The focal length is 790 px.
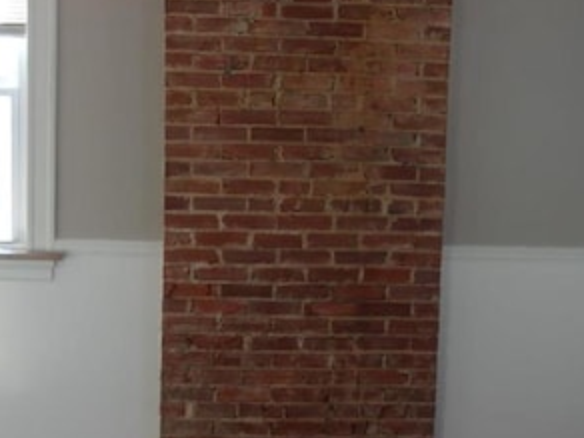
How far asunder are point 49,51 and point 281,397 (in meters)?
1.53

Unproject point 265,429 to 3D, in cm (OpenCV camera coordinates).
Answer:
(-10, 78, 296)

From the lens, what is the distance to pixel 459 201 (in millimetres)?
3006

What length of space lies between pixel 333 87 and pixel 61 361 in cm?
144

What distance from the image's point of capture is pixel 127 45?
2.88 m

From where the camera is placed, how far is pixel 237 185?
9.40ft

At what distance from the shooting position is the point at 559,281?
305 centimetres

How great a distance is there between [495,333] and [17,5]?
218 centimetres

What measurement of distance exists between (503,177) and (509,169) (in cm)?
4

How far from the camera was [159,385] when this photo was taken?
298 centimetres

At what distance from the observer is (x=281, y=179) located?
2867 mm

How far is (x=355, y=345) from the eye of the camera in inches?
116

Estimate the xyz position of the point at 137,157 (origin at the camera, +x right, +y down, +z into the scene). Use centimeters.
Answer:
(-58, -23, 292)

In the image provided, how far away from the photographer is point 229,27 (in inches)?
111

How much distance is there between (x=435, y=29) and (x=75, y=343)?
1.77m

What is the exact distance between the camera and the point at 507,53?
2.97m

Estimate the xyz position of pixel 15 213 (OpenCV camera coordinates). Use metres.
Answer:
(-1.05, -0.02, 2.98)

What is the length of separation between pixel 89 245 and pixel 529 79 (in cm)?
176
